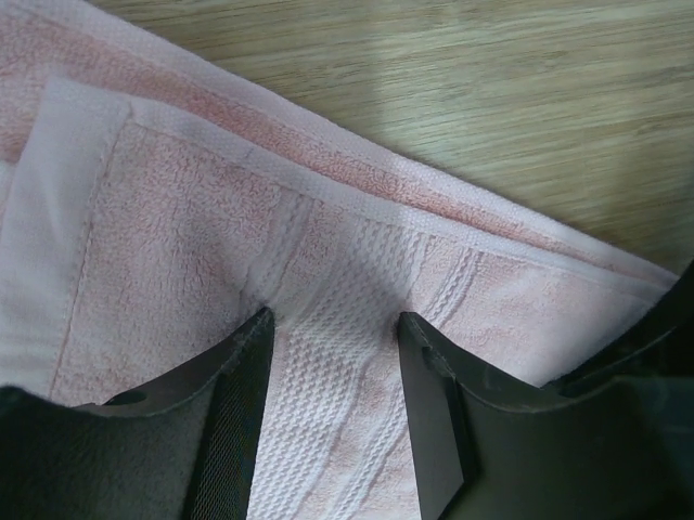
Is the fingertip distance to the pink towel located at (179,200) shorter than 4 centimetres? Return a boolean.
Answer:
false
